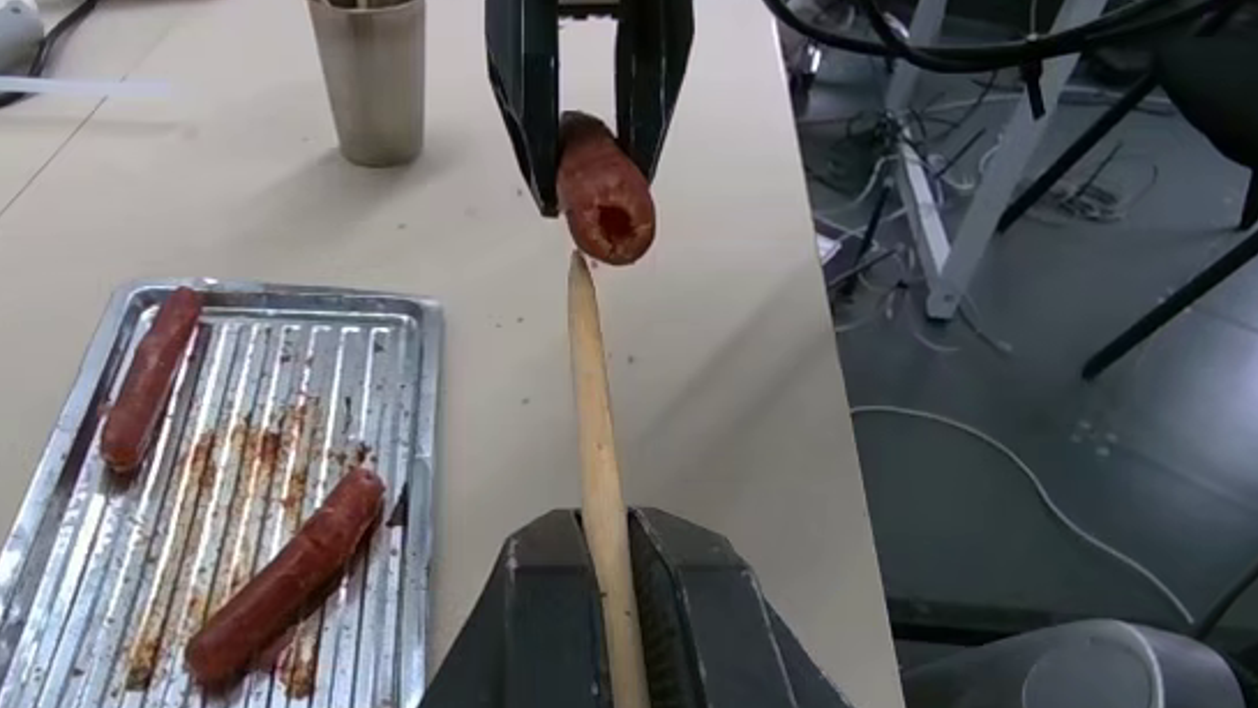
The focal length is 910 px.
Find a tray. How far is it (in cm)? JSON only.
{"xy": [388, 342], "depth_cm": 37.8}
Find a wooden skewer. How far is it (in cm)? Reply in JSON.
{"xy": [596, 469], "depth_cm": 10.4}
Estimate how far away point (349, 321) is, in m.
0.387
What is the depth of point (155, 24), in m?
0.620
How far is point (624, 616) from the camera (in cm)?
8.2
